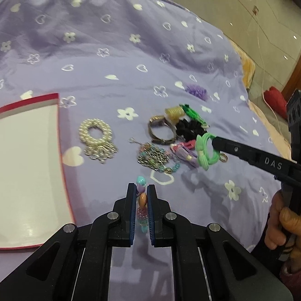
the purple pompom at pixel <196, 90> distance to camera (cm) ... 42.2
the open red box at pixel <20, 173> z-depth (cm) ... 14.6
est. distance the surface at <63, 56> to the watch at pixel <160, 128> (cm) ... 39.4
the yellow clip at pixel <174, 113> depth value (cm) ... 29.6
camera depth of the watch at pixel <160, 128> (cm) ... 28.7
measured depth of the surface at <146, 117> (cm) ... 29.5
